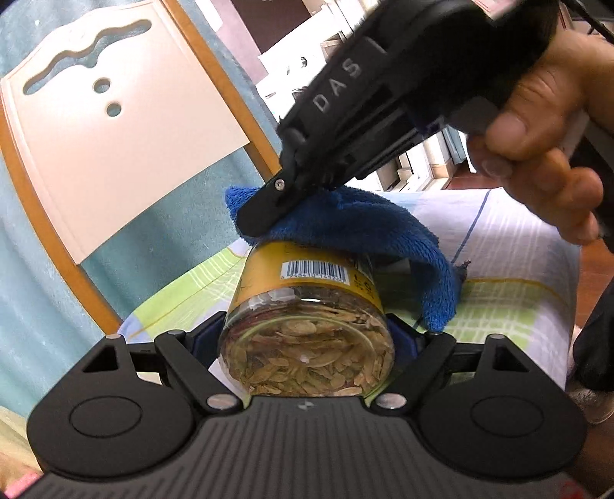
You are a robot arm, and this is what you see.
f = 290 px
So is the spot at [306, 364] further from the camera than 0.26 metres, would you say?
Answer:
nope
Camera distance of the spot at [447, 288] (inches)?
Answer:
5.5 inches
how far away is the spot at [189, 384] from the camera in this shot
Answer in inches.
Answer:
2.6 inches
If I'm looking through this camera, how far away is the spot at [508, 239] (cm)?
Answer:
18.0 centimetres
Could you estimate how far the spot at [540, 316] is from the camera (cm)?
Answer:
11.9 centimetres
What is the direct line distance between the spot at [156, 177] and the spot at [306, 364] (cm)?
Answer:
36.1 centimetres
